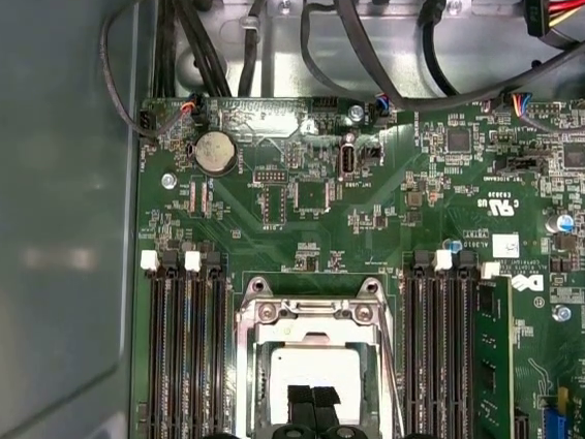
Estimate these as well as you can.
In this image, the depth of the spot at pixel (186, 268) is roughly 0.186 m.
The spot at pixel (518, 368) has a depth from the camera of 0.199 m.
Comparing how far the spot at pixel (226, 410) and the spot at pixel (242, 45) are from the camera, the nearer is the spot at pixel (226, 410).
